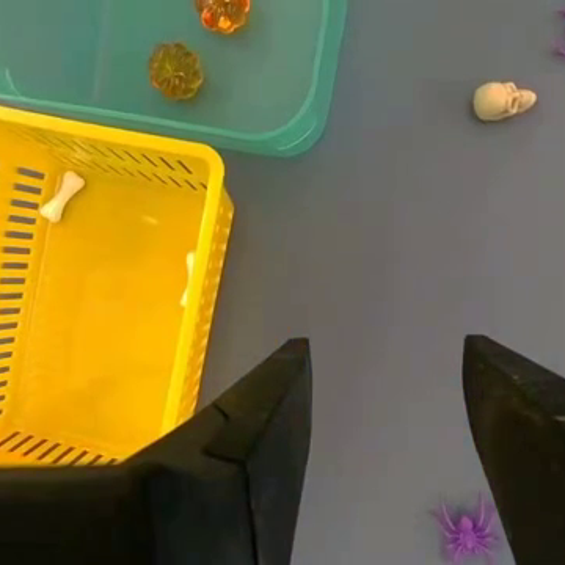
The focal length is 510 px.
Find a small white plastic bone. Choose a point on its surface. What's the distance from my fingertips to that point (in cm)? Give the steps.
Where the fingertips would meet: at (383, 367), depth ≈ 10.9 cm
Small white plastic bone: at (74, 182), depth ≈ 23.3 cm
Forward = object depth - fingertip depth = 23.3 - 10.9 = 12.4 cm
Right of the fingertips ≈ -13.0 cm
Down from the fingertips ≈ -6.4 cm
Straight-line distance = √(forward² + right² + down²) = √(12.4² + (-13.0)² + (-6.4)²) = 19.1 cm
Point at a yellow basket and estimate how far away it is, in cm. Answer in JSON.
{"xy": [49, 331], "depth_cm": 24.1}
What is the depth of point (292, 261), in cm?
22.9
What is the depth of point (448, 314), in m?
0.221
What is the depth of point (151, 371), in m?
0.235
